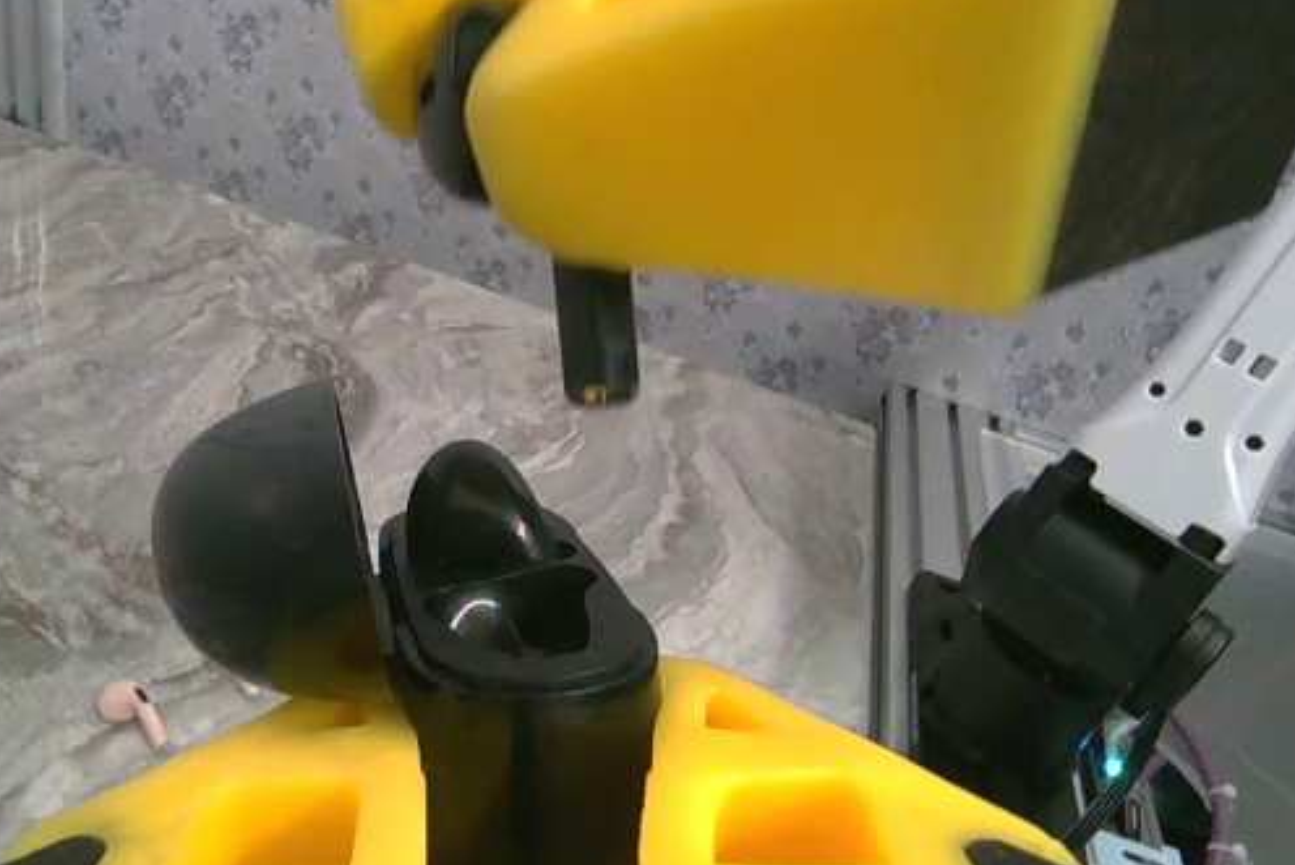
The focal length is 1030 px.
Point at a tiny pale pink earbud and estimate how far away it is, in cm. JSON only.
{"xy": [121, 701], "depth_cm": 38.8}
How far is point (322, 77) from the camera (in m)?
0.780
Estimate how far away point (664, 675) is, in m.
0.083
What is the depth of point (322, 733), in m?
0.074
